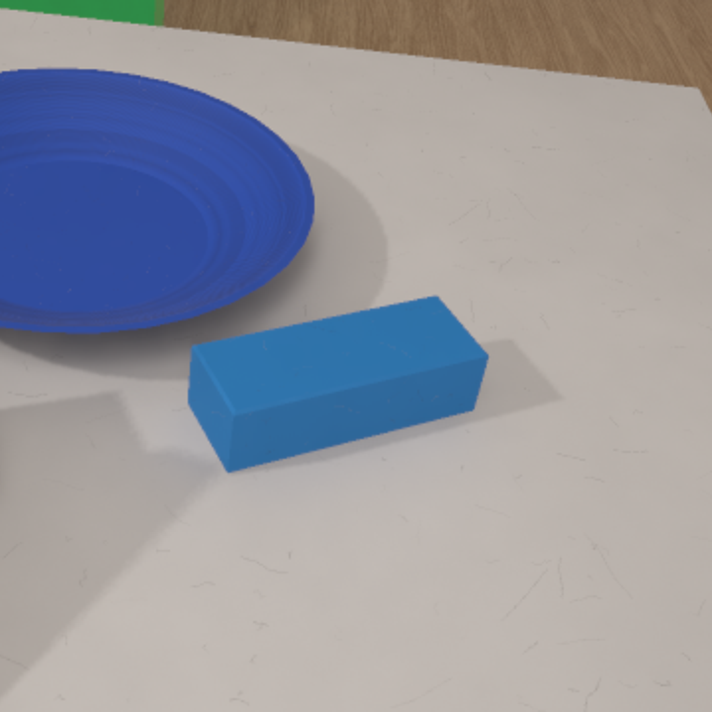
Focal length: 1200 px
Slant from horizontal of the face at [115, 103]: 35 deg
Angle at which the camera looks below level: 39 deg
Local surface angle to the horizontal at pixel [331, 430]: 90 deg
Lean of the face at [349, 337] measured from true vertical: 90 deg
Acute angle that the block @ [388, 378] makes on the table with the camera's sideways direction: 27 deg
